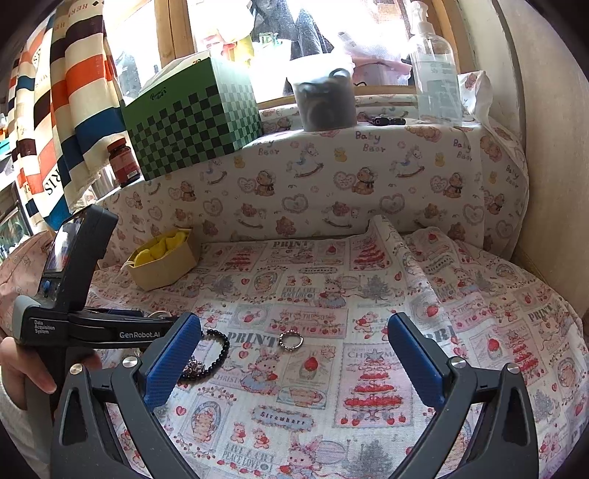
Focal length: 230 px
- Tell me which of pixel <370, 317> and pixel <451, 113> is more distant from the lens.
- pixel <451, 113>
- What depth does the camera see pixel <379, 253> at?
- 10.1in
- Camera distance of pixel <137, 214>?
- 14.8in
